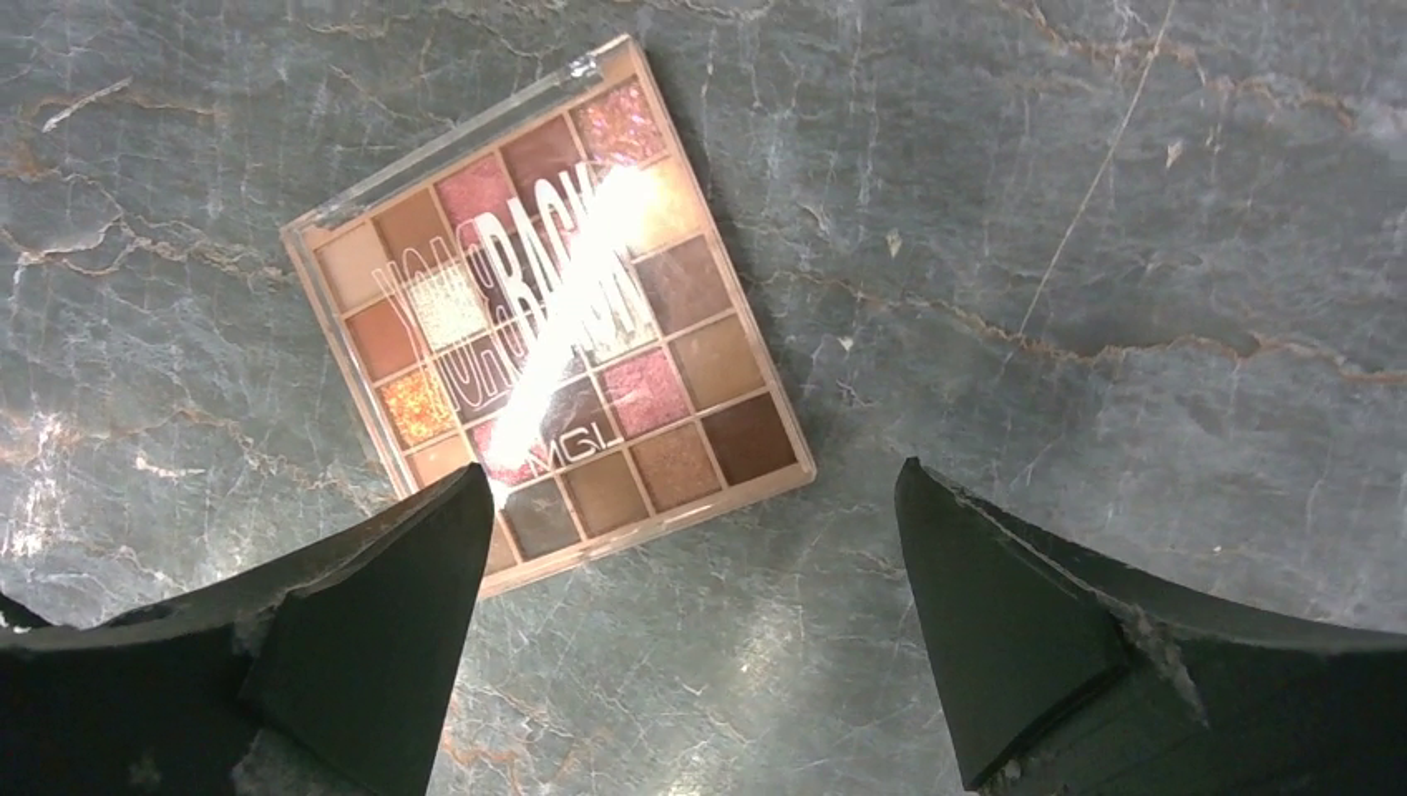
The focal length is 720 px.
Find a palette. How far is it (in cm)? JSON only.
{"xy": [515, 269], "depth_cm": 17.6}
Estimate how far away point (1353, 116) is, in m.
0.138
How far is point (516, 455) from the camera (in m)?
0.183
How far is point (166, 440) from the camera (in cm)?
20.9
